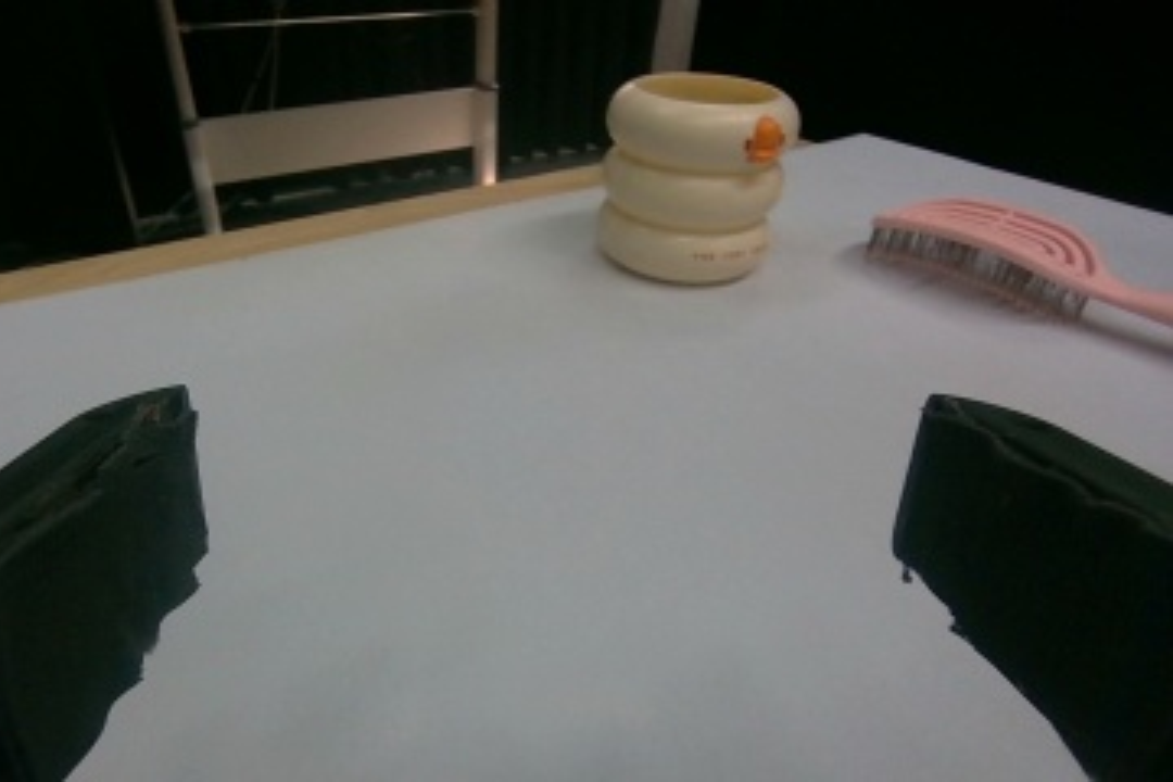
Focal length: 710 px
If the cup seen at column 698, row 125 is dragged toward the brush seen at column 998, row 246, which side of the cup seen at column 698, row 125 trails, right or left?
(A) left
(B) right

(A) left

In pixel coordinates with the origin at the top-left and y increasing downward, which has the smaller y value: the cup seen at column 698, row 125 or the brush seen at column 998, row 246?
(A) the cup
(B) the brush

(A) the cup

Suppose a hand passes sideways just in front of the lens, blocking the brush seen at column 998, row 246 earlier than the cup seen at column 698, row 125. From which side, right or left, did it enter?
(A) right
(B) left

(A) right

